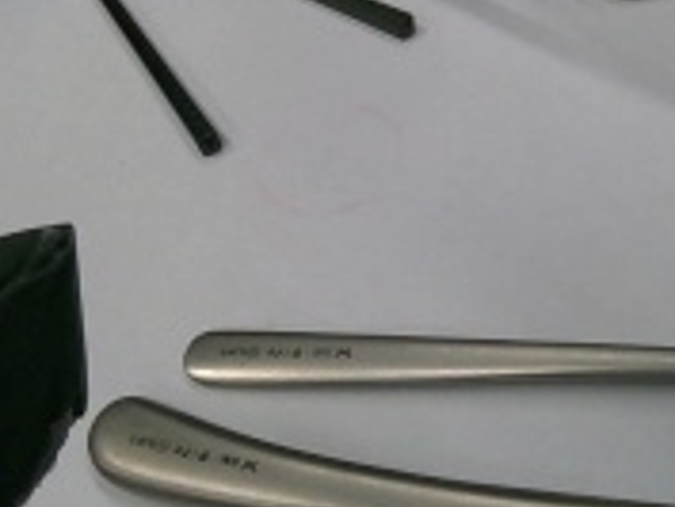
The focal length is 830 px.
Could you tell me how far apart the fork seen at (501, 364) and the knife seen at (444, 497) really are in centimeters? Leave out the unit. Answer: 3.0
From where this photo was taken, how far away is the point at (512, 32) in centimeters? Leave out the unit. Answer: 23.4
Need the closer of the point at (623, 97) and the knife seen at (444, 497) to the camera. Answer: knife seen at (444, 497)
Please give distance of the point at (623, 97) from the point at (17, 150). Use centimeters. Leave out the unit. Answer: 17.3
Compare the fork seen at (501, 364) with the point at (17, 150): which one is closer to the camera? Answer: fork seen at (501, 364)
